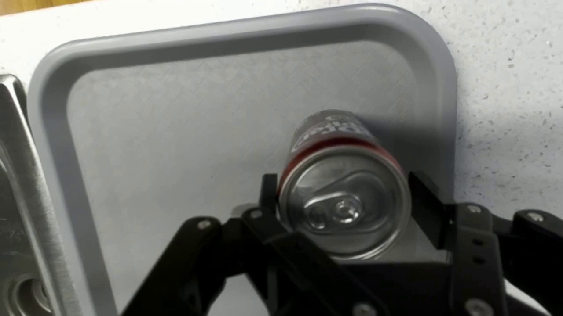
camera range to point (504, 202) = 9 in
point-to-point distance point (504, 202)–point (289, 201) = 7 in
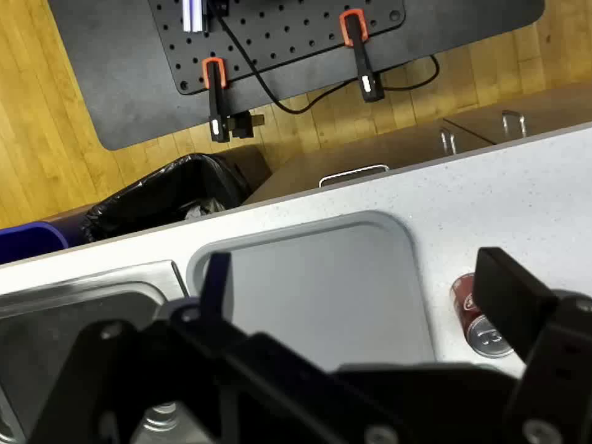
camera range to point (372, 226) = 23 in
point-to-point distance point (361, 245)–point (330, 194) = 3 in
